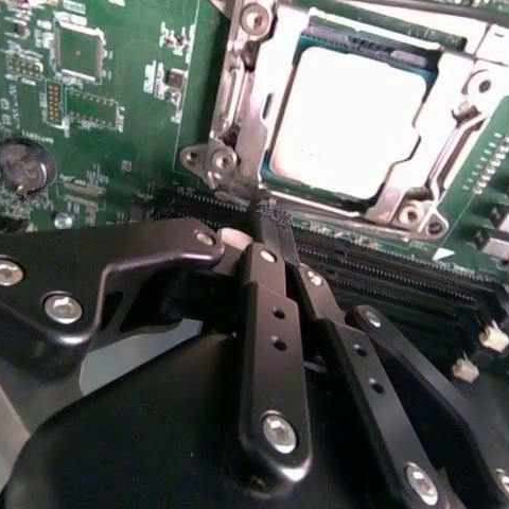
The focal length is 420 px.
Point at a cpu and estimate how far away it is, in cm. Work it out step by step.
Position in the image: (350, 121)
Edges: (330, 191), (371, 60)
Size in the image = sqrt((371 - 330)**2 + (191 - 60)**2) = 137 px
Actual size ~ 4.3 cm
Distance from the camera = focal length * actual size / size in the image = 420 * 4.3 / 137 = 13.2 cm
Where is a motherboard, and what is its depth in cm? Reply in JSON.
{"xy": [107, 118], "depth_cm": 15.5}
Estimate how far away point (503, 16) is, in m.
0.116
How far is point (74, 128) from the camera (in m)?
0.160
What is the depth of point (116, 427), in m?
0.060
